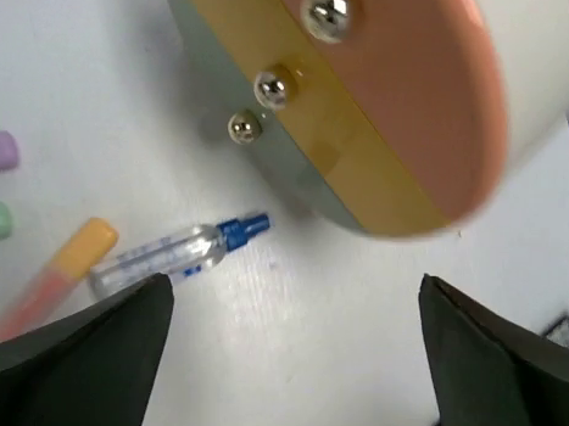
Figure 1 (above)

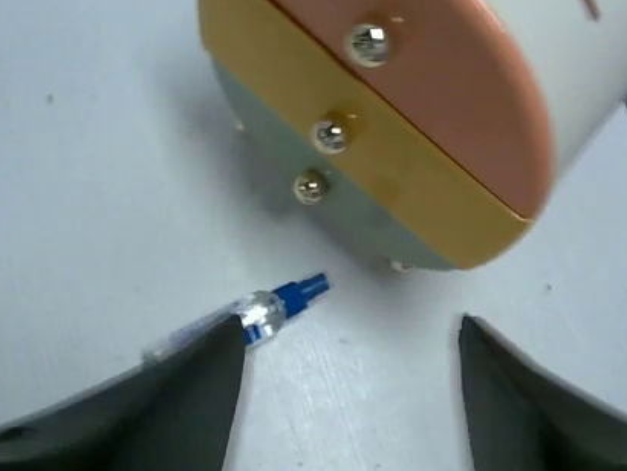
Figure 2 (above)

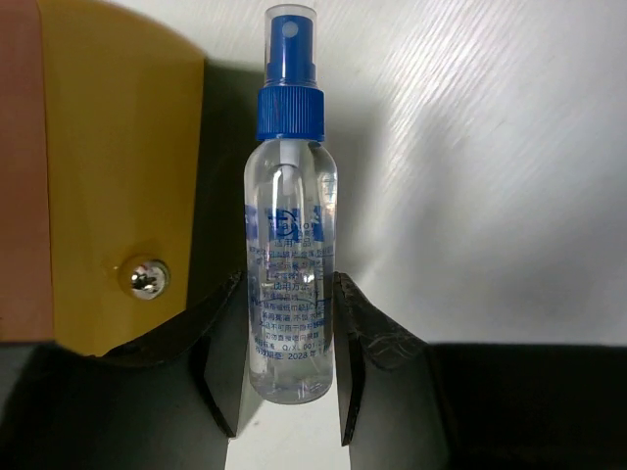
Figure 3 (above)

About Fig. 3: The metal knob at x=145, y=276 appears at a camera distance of 18.0 centimetres.
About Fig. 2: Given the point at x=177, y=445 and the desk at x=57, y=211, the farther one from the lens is the desk at x=57, y=211.
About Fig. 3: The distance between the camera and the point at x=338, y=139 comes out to 27.0 centimetres.
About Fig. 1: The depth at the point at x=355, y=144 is 24.0 centimetres.
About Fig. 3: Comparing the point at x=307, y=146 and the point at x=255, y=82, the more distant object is the point at x=255, y=82.
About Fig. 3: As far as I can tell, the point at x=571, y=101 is 20.9 centimetres from the camera.
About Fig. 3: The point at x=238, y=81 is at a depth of 19.2 centimetres.
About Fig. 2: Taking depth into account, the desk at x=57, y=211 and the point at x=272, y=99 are 17.8 centimetres apart.
